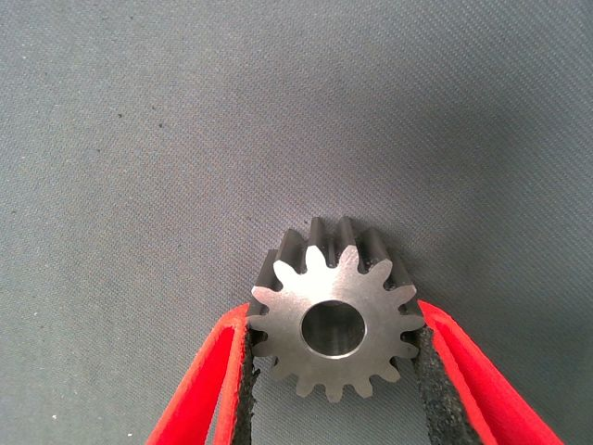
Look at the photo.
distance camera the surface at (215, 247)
around 10.6 cm
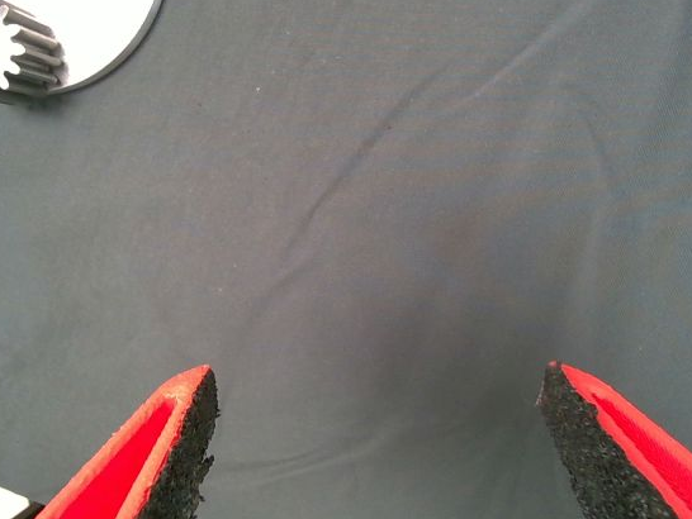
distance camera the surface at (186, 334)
around 25.2 cm
